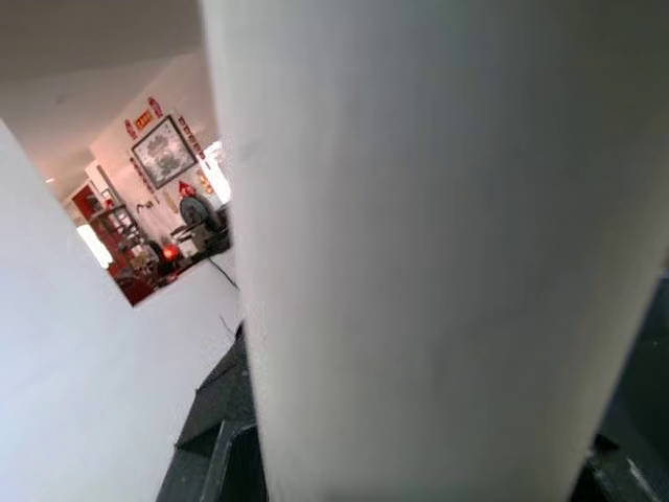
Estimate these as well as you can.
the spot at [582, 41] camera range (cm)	4.4
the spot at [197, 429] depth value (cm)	6.8
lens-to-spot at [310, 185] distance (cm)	5.0
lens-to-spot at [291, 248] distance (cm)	5.5
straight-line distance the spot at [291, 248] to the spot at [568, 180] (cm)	3.4
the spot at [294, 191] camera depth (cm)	5.2
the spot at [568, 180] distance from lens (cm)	4.7
